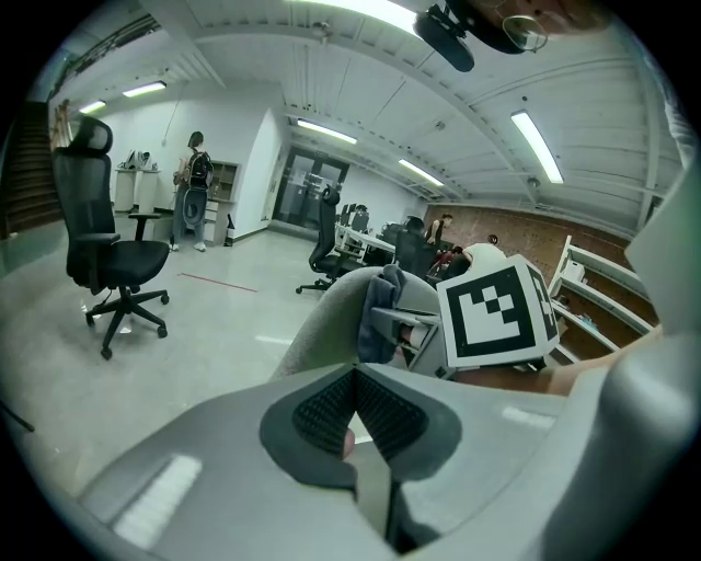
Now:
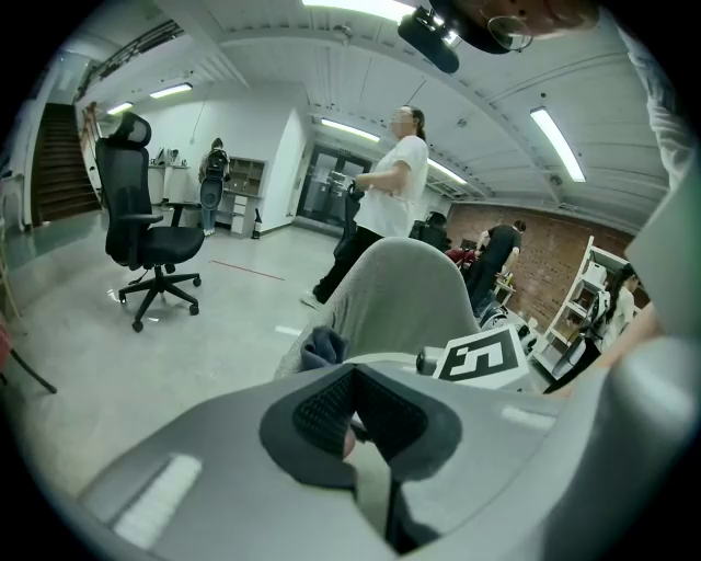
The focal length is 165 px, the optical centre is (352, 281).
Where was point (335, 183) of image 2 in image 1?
[312, 185]
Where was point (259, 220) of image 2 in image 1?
[231, 226]
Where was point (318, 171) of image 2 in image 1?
[294, 173]
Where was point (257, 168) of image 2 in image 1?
[229, 171]
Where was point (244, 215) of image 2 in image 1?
[216, 221]
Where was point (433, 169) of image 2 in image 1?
[410, 171]
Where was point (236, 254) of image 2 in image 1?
[207, 265]
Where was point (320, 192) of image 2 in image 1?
[296, 195]
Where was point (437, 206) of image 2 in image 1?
[414, 209]
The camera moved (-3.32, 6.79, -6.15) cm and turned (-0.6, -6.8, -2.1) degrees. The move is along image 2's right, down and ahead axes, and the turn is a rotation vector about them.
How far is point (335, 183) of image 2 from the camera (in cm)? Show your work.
Same point in image 1: (312, 185)
Lens distortion: too large to triangulate
Estimated depth: about 417.8 cm
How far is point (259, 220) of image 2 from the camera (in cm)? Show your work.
Same point in image 1: (231, 226)
Lens distortion: too large to triangulate
Estimated depth: about 245.1 cm
